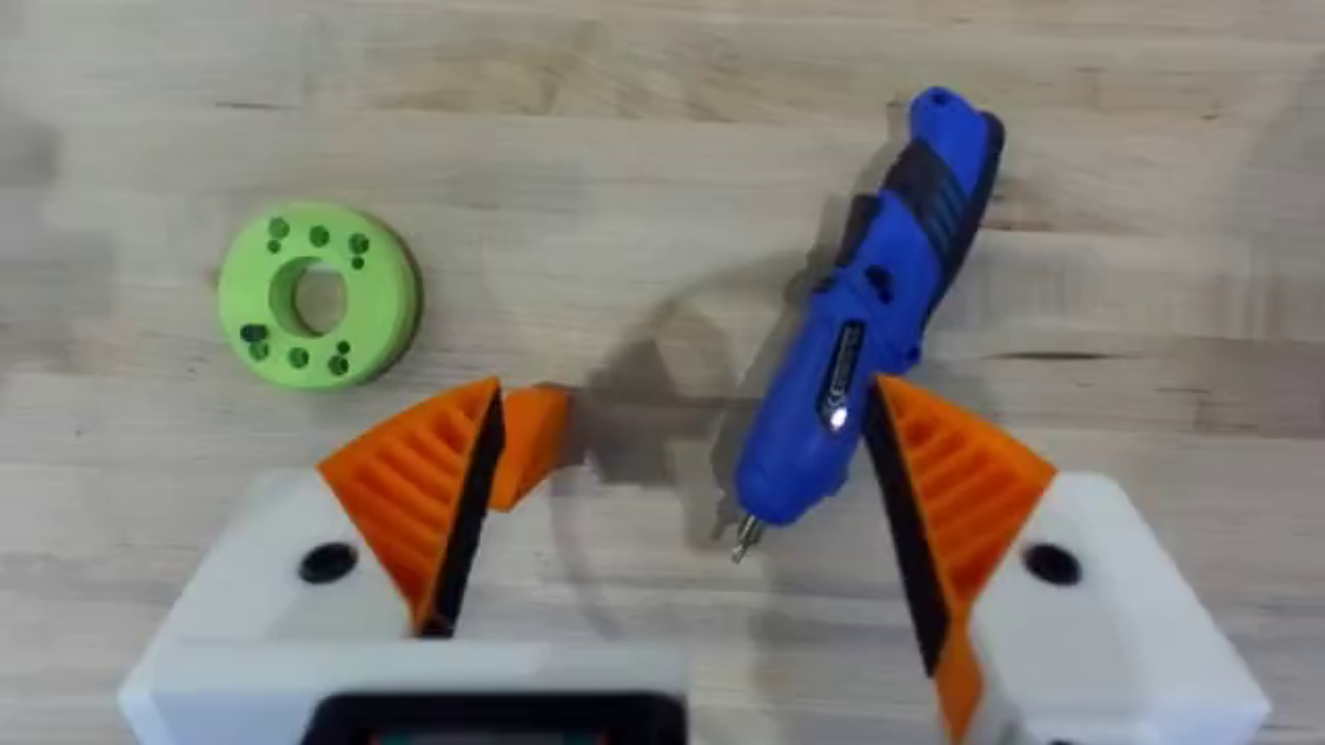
Question: I'd like to know the width of the green perforated disc. Roughly is fine.
Answer: Around 4 inches.

Question: Between the green perforated disc at (x=305, y=234) and the blue screwdriver at (x=914, y=224), what's the distance? Roughly is fine.
Answer: Around 11 inches.

